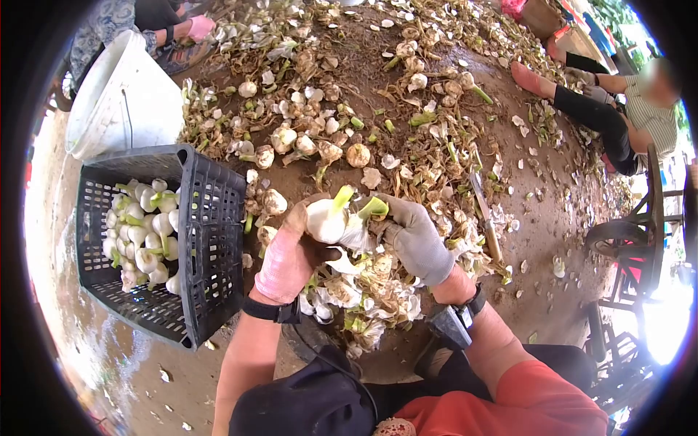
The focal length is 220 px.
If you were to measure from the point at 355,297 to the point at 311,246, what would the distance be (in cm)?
16.6

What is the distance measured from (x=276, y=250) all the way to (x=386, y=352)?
42.1cm

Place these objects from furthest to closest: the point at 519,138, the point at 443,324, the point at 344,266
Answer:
1. the point at 519,138
2. the point at 344,266
3. the point at 443,324

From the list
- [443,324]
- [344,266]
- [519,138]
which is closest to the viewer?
[443,324]

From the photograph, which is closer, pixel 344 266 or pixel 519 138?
pixel 344 266

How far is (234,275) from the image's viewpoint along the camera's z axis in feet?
1.33

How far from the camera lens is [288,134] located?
0.42 m

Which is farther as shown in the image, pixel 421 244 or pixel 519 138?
pixel 519 138

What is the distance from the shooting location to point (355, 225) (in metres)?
0.27

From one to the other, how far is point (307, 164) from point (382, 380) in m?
0.57

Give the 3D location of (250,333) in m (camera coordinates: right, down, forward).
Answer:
(-0.137, 0.147, 0.222)

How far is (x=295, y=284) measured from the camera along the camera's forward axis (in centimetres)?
26.6

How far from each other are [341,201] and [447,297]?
18.5cm

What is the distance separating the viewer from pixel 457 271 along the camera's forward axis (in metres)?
0.26

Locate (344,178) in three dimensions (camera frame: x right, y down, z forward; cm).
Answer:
(-3.8, -7.9, 47.6)

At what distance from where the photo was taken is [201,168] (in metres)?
0.26

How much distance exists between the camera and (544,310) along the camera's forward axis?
0.57 metres

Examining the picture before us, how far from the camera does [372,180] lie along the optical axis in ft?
1.56

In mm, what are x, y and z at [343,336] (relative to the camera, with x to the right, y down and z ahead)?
(-42, 272, 447)

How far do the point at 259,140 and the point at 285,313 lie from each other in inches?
14.91

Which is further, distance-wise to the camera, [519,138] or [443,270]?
[519,138]

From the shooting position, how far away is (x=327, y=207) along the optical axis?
259 mm

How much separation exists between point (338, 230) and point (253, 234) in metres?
0.27
